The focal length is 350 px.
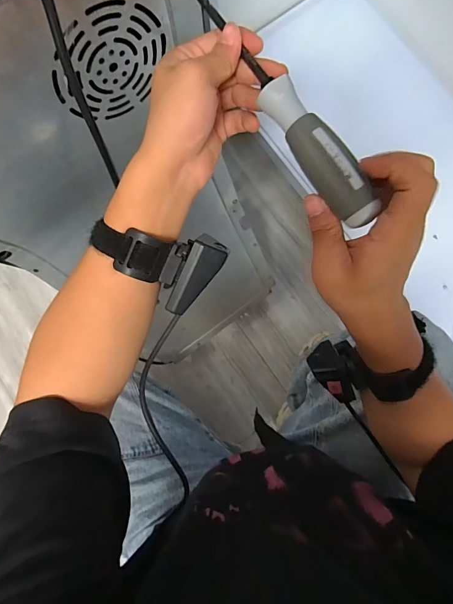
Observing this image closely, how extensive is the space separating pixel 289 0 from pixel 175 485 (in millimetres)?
997

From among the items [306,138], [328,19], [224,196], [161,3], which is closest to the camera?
[306,138]

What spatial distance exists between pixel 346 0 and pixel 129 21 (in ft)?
2.631

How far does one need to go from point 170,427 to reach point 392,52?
882 mm

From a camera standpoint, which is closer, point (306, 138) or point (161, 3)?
point (306, 138)

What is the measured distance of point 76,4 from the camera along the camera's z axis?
21.9 centimetres

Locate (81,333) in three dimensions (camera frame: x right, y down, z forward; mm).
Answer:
(-109, 23, 269)

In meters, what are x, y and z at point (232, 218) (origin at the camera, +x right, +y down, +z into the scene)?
(0.011, -0.145, 0.603)

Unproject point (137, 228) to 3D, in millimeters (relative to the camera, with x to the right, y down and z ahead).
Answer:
(-66, -55, 261)

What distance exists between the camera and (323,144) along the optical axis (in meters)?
0.221

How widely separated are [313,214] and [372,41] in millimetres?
763

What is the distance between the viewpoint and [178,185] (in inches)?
10.04

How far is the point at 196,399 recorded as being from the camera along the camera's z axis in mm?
888

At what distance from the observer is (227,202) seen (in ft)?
1.905

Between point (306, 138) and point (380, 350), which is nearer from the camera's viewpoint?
point (306, 138)

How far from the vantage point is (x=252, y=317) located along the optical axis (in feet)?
2.862

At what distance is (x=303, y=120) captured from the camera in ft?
0.742

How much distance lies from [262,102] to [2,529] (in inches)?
12.48

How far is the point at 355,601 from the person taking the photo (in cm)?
22.3

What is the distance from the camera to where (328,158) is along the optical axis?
22.1 cm

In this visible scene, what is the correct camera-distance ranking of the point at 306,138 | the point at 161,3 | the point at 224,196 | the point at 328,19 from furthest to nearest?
1. the point at 328,19
2. the point at 224,196
3. the point at 161,3
4. the point at 306,138

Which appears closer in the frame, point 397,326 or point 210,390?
point 397,326

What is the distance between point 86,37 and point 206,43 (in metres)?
0.085
